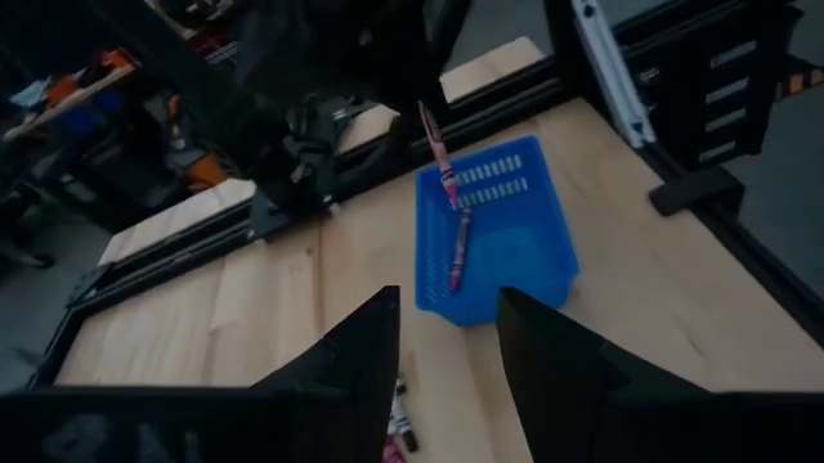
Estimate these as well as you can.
Query: In this picture, the blue basket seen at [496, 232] is left of the gripper or right?
Result: right
Query: Based on the wrist camera, what up or down move of the end effector aligns it with the held pinkish-red crayon? Report lengths in mm.
Result: up by 14 mm
Query: How far should I advance the hand so its fingertips are level with the blue basket? Report lengths in mm.
Result: about 265 mm
Query: Along the approach direction, how far is the held pinkish-red crayon past the fingertips? Report lengths in mm.
Result: about 226 mm
